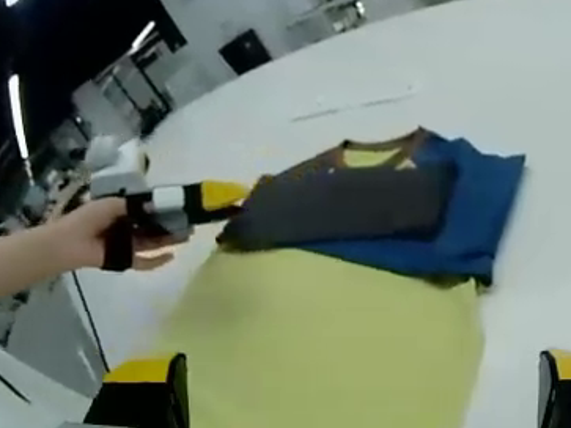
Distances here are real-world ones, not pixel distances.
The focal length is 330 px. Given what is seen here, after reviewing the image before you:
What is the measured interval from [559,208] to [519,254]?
2.24 inches

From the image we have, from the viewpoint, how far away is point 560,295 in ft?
0.534

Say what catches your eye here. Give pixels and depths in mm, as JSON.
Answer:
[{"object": "flat yellow sheet", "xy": [335, 400], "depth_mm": 219}, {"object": "folded shirt", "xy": [367, 211], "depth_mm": 335}]

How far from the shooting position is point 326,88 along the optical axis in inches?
27.37

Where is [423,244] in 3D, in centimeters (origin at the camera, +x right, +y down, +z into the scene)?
(11.6, 2.7, 26.5)

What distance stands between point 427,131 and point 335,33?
3.060m

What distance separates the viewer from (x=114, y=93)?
197.58 inches

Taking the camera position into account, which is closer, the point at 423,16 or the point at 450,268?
the point at 450,268

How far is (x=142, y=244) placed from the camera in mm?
357

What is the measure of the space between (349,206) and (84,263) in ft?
0.988

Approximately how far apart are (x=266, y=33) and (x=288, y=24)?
303mm

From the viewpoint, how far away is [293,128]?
2.061 feet

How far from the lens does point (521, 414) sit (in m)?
0.133

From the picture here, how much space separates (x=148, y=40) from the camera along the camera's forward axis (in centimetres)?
412.8

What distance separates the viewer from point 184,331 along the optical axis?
38.7cm

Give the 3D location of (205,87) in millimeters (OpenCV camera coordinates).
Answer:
(-660, -964, 2426)

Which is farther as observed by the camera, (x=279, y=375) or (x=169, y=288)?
(x=169, y=288)

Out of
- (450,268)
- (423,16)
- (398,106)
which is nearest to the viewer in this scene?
(450,268)
